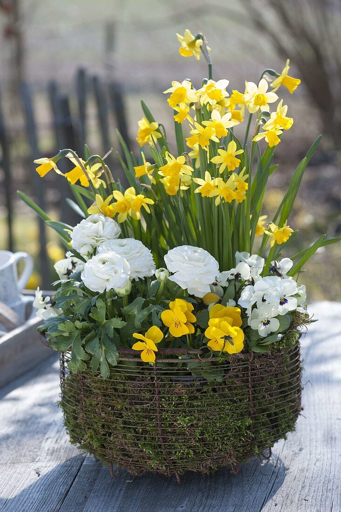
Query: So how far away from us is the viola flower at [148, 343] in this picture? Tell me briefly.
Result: The viola flower at [148, 343] lies at roughly 86.3 centimetres from the camera.
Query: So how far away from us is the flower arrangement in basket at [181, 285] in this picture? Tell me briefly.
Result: The flower arrangement in basket at [181, 285] lies at roughly 88.2 centimetres from the camera.
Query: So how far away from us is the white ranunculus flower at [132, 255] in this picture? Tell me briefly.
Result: The white ranunculus flower at [132, 255] lies at roughly 90.3 centimetres from the camera.
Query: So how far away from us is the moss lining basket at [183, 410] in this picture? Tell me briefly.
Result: The moss lining basket at [183, 410] lies at roughly 89.1 centimetres from the camera.
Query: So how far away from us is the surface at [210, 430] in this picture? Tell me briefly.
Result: The surface at [210, 430] lies at roughly 89.4 centimetres from the camera.
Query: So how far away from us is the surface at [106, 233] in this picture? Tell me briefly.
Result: The surface at [106, 233] lies at roughly 94.0 centimetres from the camera.
